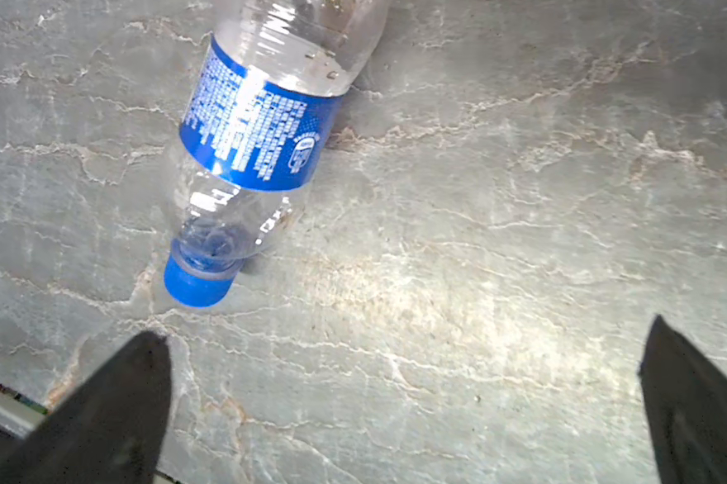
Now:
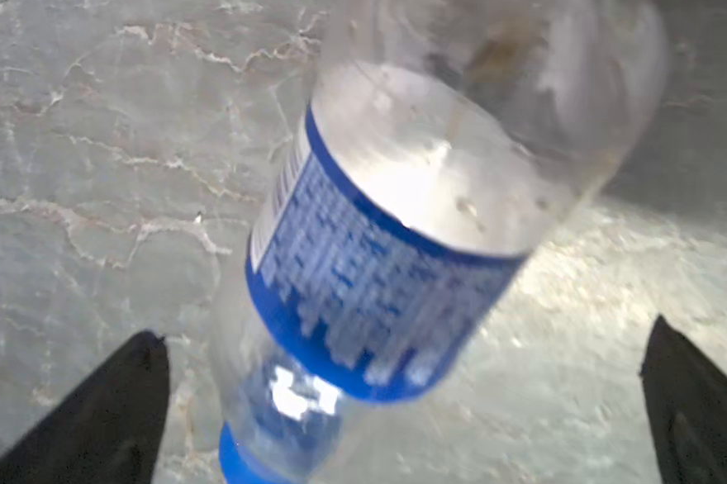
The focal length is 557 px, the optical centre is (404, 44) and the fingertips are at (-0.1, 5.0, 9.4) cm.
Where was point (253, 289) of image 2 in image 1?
[182, 134]
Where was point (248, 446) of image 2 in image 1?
[181, 244]
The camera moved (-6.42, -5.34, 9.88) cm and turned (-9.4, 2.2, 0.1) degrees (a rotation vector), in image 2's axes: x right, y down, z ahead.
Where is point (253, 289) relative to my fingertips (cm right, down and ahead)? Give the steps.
In image 1: (182, 134)
Lens distortion: small
Corrected for the turn = (182, 134) rotated by (9.4, -2.2, -0.1) degrees = (160, 43)
Shift in y = 43 − 289 = -246 px
Pixels from centre = 43 − 44 = -1 px
Depth = (focal length × move down − pixels from centre × move ahead) ÷ shift = (557 × (-5.34) − (-1) × 9.88) ÷ (-246) = (-2974.38 − (-9.88)) ÷ (-246) = -2964.5 ÷ (-246) = 12.1 cm
Right of the camera ≈ -3.3 cm
Down from the camera ≈ 4.9 cm
From the fingertips = (right, down, depth) − fingertips = (-3.3, 4.9, 12.1) − (-0.1, 5.0, 9.4) = (-3.2, -0.1, 2.7) cm
Between the fingers? no
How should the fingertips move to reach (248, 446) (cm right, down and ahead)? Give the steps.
In image 1: (181, 244)
Lens distortion: small
Corrected for the turn = (181, 244) rotated by (9.4, -2.2, -0.1) degrees = (166, 148)
Shift in y = 148 − 446 = -298 px
Pixels from centre = 148 − 44 = 104 px
Depth = (focal length × move down − pixels from centre × move ahead) ÷ shift = (557 × (-5.34) − 104 × 9.88) ÷ (-298) = (-2974.38 − 1027.52) ÷ (-298) = -4001.9 ÷ (-298) = 13.4 cm
Right of the camera ≈ -3.8 cm
Down from the camera ≈ 9.1 cm
From the fingertips = (right, down, depth) − fingertips = (-3.8, 9.1, 13.4) − (-0.1, 5.0, 9.4) = (-3.7, 4.1, 4.0) cm
Between the fingers? no
